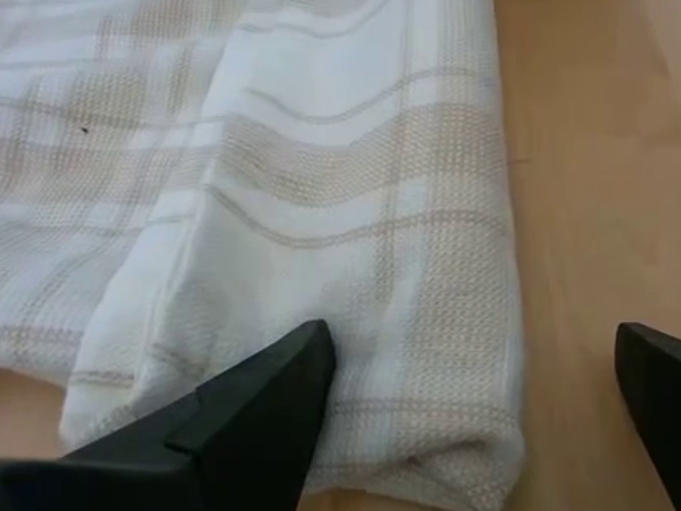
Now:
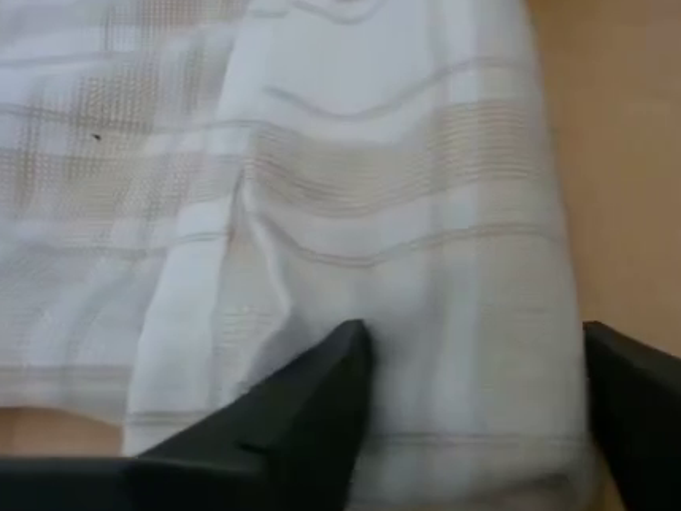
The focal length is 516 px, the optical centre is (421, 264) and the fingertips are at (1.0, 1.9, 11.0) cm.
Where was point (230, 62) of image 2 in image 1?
[218, 68]
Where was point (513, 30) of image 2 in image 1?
[476, 45]
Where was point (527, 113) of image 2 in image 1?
[482, 117]
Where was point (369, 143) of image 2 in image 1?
[335, 141]
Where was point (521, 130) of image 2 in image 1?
[474, 131]
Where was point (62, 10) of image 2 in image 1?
[62, 21]
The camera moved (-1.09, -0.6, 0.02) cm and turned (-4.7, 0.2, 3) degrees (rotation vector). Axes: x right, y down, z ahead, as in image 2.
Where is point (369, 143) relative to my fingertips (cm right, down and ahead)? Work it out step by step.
In image 1: (335, 141)
Lens distortion: small
With the camera's turn undone = (335, 141) rotated by (4.7, -0.2, -3) degrees = (324, 100)
Disparity in x = 324 - 369 = -45 px
Pixels from centre = 324 - 421 = -97 px
Depth = (focal length * move right - pixels from centre * move ahead) / disparity = (516 * (-1.09) - (-97) * 0.02) / (-45) = (-562.44 - (-1.94)) / (-45) = -560.5 / (-45) = 12.5 cm
Right of the camera = (x - centre x) * depth / focal length = (369 - 421) * 12.5 / 516 = -1.3 cm
Down from the camera = (y - centre y) * depth / focal length = (143 - 264) * 12.5 / 516 = -2.9 cm
From the fingertips = (right, down, depth) - fingertips = (-1.3, -2.9, 12.5) - (1.0, 1.9, 11.0) = (-2.3, -4.8, 1.5) cm
Would the fingertips close on that exact spot? no
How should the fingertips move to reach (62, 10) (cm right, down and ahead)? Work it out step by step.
In image 1: (62, 21)
Lens distortion: small
With the camera's turn undone = (62, 21) rotated by (4.7, -0.2, -3) degrees = (30, -13)
Disparity in x = 30 - 62 = -32 px
Pixels from centre = 30 - 421 = -391 px
Depth = (focal length * move right - pixels from centre * move ahead) / disparity = (516 * (-1.09) - (-391) * 0.02) / (-32) = (-562.44 - (-7.82)) / (-32) = -554.62 / (-32) = 17.3 cm
Right of the camera ~ -12.2 cm
Down from the camera ~ -8.7 cm
From the fingertips = (right, down, depth) - fingertips = (-12.2, -8.7, 17.3) - (1.0, 1.9, 11.0) = (-13.2, -10.6, 6.3) cm
Would the fingertips close on that exact spot? no
